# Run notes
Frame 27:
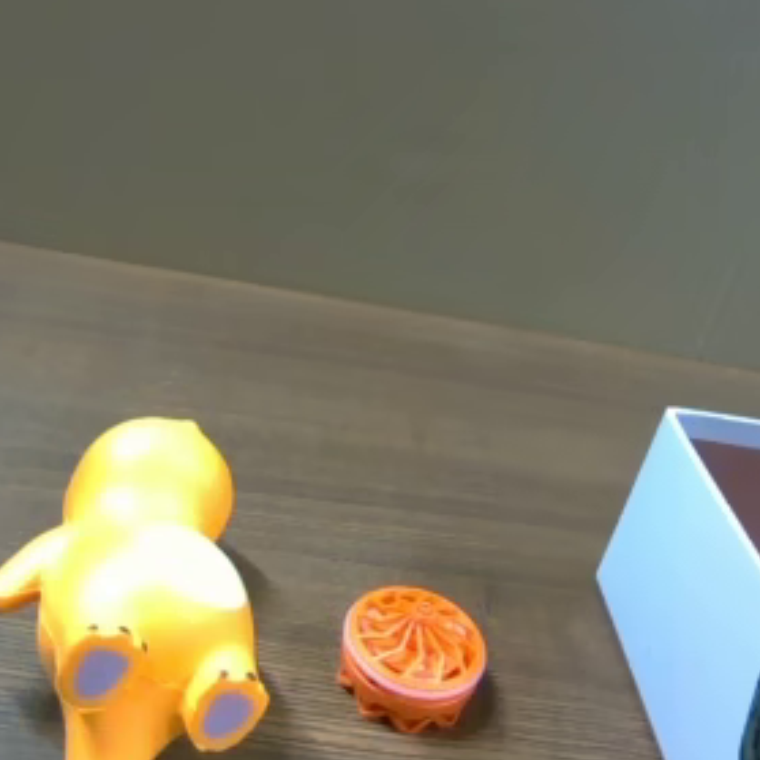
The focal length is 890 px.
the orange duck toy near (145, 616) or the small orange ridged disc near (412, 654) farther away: small orange ridged disc
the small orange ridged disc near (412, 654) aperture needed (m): 0.052
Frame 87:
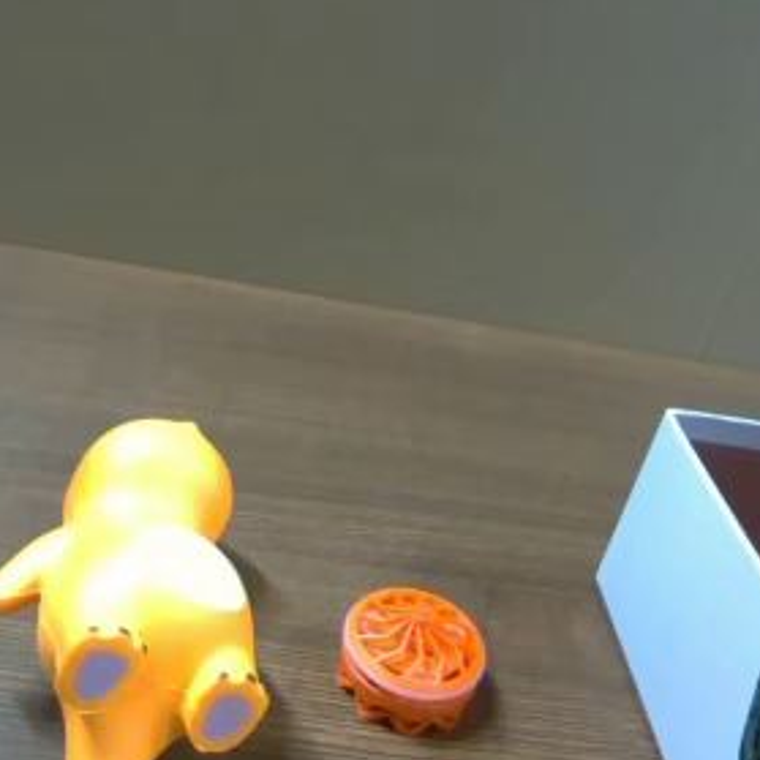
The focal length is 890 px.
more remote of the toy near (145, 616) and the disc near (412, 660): disc
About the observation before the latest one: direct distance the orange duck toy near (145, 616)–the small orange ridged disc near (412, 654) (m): 0.108
